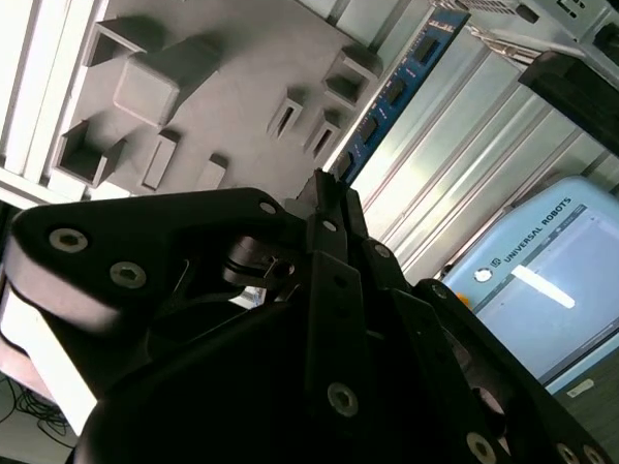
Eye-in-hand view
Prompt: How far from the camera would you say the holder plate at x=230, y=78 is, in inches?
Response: 13.0 in

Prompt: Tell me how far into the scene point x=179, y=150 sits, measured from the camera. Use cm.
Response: 36.1 cm

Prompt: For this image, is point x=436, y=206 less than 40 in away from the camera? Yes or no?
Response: yes

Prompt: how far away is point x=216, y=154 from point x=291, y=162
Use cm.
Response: 6.8 cm

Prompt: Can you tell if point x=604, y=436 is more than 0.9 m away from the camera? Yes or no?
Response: yes

